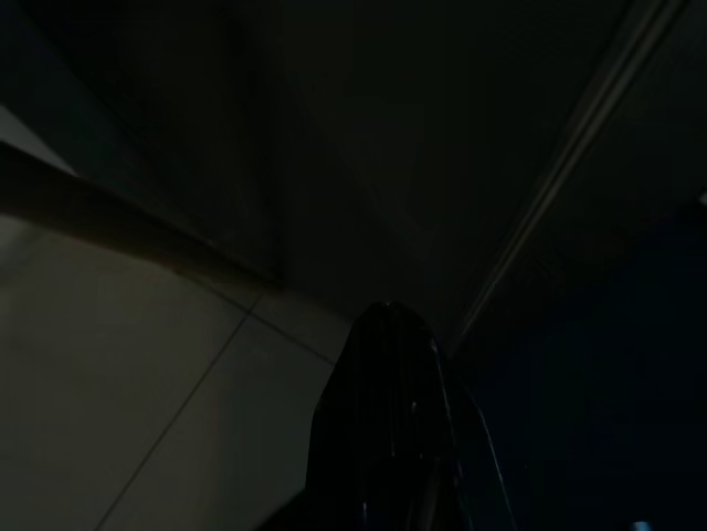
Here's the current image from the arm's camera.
> Check whether the distance from the camera to the surface at (470, 264) is below 16 centimeters. Return a boolean.
false
> Check whether the distance from the camera to the surface at (109, 308) is below 50 centimeters. Return a boolean.
false
> Check whether the distance from the camera to the surface at (306, 316) is below 200 centimeters. Return a boolean.
true
> Check whether the distance from the camera to the surface at (587, 52) is below 20 centimeters. Return a boolean.
true
> Check whether the distance from the camera to the surface at (43, 336) is below 50 centimeters. Return a boolean.
false
> Check whether the distance from the camera to the surface at (552, 128) is below 9 centimeters. Return a boolean.
false
> Estimate the distance from the camera to the surface at (283, 316). Answer in cm.
79.7 centimeters
> How far is the surface at (306, 316) to the surface at (283, 316), in cm?
4.3 centimeters
